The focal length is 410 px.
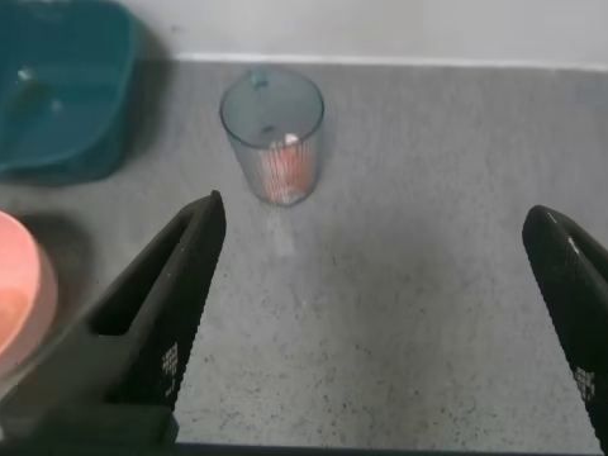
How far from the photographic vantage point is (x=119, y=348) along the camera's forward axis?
0.250ft

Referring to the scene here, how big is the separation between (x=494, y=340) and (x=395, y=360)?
0.301ft

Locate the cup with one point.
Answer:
(271,133)

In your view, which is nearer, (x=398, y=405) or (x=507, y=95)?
(x=398, y=405)

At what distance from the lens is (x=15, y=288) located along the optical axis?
380 millimetres

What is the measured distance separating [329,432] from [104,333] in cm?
29.1

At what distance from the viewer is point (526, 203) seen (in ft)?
1.344

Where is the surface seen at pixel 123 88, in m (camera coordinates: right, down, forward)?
(-0.162, -0.126, 0.386)

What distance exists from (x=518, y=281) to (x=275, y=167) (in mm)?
250

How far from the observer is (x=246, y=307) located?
1.232ft

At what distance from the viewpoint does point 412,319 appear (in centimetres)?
36.3

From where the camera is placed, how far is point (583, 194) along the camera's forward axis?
41.2 centimetres

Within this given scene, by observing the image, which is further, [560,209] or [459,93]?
[459,93]

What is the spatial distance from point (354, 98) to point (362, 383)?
12.36 inches

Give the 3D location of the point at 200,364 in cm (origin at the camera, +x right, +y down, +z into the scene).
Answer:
(-8.7, 11.6, 35.6)

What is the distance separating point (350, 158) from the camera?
441mm

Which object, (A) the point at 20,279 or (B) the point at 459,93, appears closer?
(A) the point at 20,279

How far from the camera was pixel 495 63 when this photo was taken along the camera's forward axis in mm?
495
